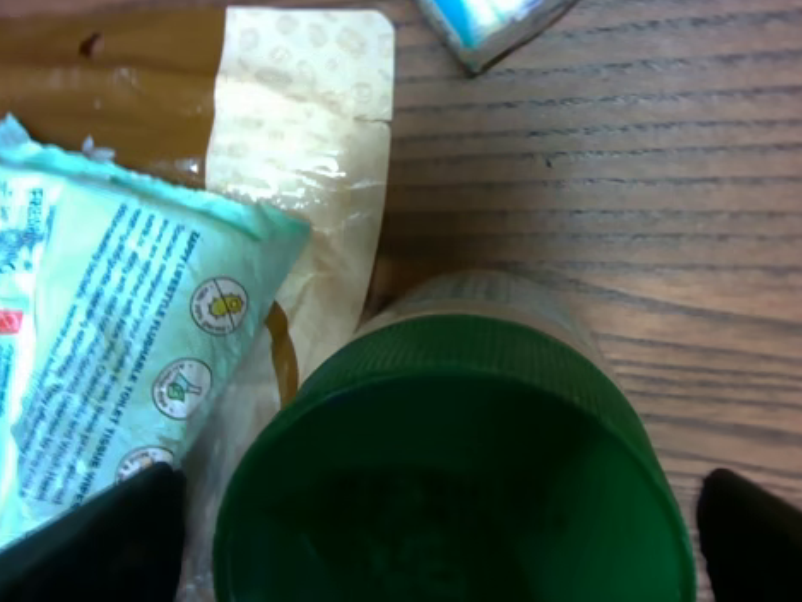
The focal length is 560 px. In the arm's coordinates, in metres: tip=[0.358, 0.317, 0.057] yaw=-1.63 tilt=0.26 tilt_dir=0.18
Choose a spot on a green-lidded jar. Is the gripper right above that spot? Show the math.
Green-lidded jar: at (450, 479)
Spot straight below the gripper: (454, 495)
Gap right in the picture ~ 0.001 m
Gap up in the picture ~ 0.014 m
Picture right, in the arm's axes = (cos(yaw), sin(yaw)) = (cos(-1.63), sin(-1.63)) = (-0.059, -0.998)
Picture up, in the arm's axes = (-sin(yaw), cos(yaw)) = (0.998, -0.059)
Move = gap right * picture right + gap up * picture up = 0.001 * (-0.059, -0.998) + 0.014 * (0.998, -0.059) = (0.014, -0.002) m
Target = tip + move = (0.358, 0.317) + (0.014, -0.002) = (0.372, 0.315) m
Length of the move = sqrt(0.014**2 + (-0.002)**2) = 0.014 m
Lined up (within 0.02 m)? 0.014 < 0.02, so yes
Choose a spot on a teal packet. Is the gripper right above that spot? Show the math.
Teal packet: at (142, 262)
Spot straight below the gripper: (454, 495)
Gap right in the picture ~ -0.069 m
Gap up in the picture ~ 0.036 m
Picture right, in the arm's axes = (cos(yaw), sin(yaw)) = (cos(-1.63), sin(-1.63)) = (-0.059, -0.998)
Picture up, in the arm's axes = (-sin(yaw), cos(yaw)) = (0.998, -0.059)
Move = gap right * picture right + gap up * picture up = -0.069 * (-0.059, -0.998) + 0.036 * (0.998, -0.059) = (0.040, 0.067) m
Target = tip + move = (0.358, 0.317) + (0.040, 0.067) = (0.398, 0.384) m
Length of the move = sqrt(0.040**2 + 0.067**2) = 0.078 m
Lined up (within 0.02 m)? 0.078 >= 0.02, so no
